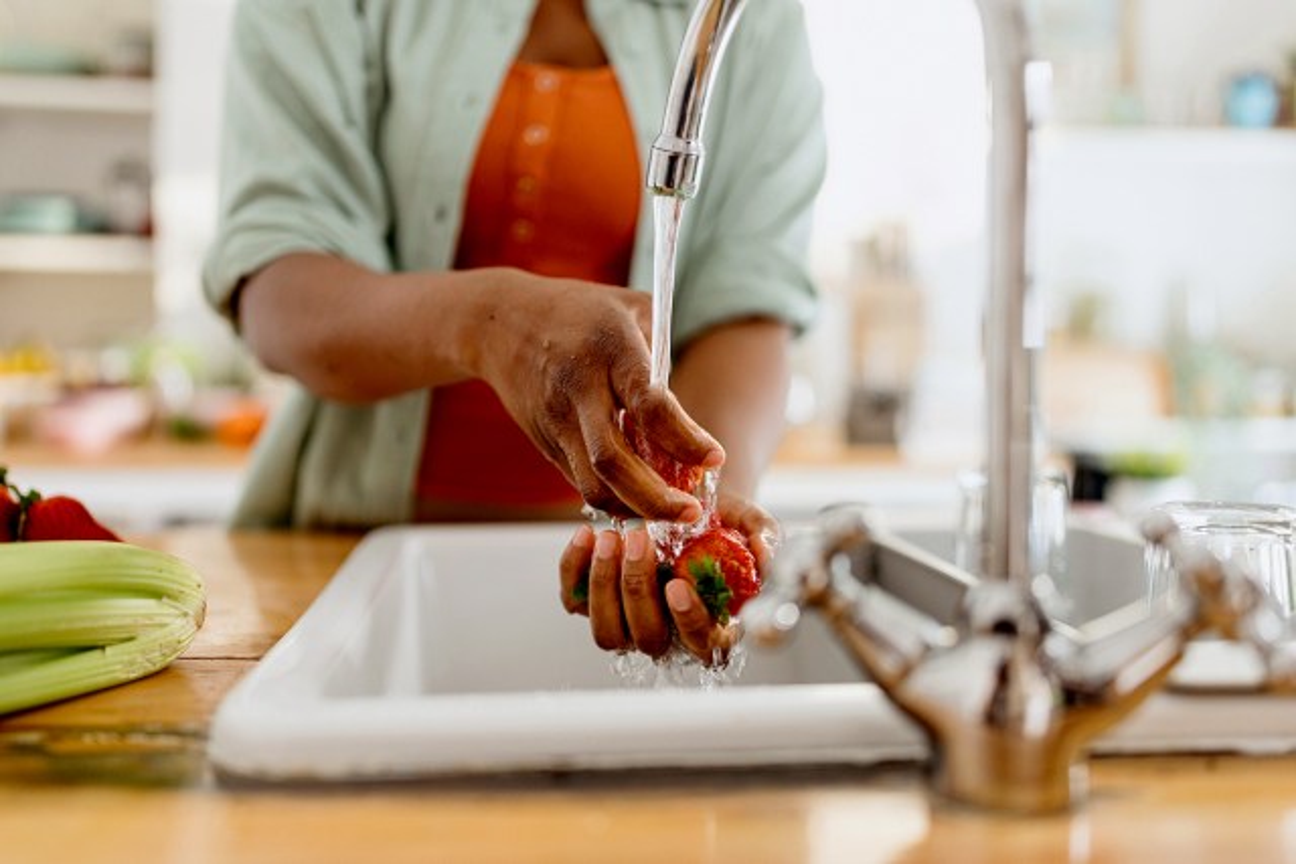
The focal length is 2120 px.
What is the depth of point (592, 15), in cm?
131.0
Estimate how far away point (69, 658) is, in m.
0.848
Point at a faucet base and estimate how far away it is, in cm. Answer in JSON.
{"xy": [1009, 780], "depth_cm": 72.3}
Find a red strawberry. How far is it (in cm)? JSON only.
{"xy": [719, 569], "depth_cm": 92.7}
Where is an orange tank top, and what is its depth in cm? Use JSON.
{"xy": [533, 229], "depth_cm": 131.2}
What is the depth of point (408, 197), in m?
1.301
